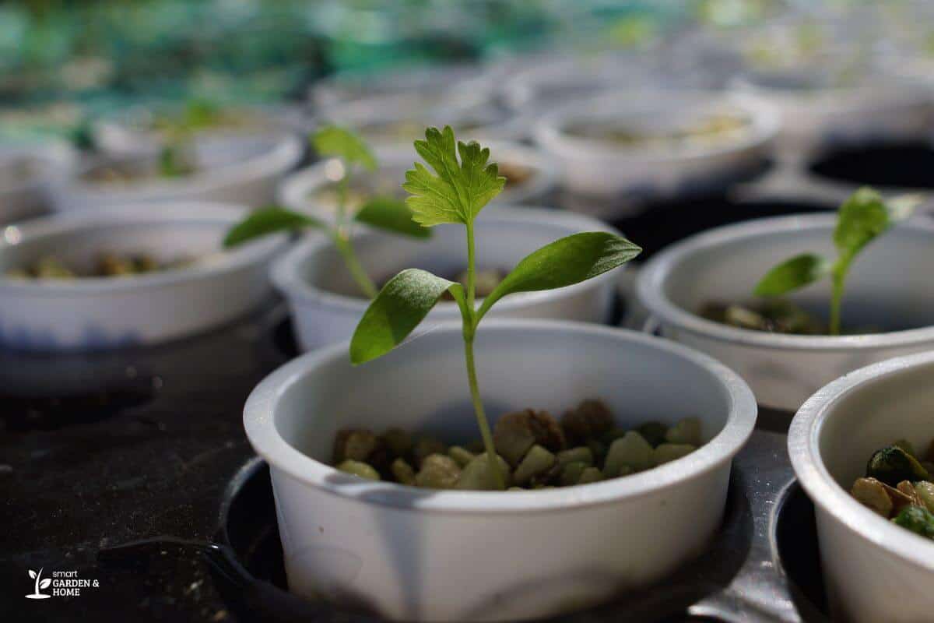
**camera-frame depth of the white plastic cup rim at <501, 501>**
~138 millimeters.

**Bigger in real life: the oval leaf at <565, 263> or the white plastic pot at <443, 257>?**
The white plastic pot.

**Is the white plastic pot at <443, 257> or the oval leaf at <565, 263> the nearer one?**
The oval leaf.

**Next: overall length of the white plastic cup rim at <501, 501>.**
~50 millimeters.

